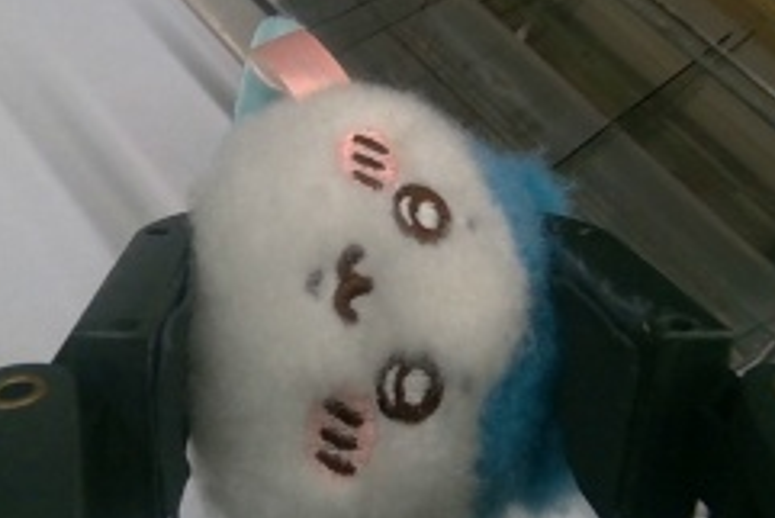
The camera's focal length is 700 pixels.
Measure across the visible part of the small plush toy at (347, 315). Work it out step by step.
Real size ≈ 3.8 cm
Edges: (196, 319), (549, 311)
Size in the image = √((549 − 196)² + (319 − 311)²) = 353 px
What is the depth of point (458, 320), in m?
0.068
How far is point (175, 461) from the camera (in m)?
0.071
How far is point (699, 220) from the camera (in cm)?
21.3
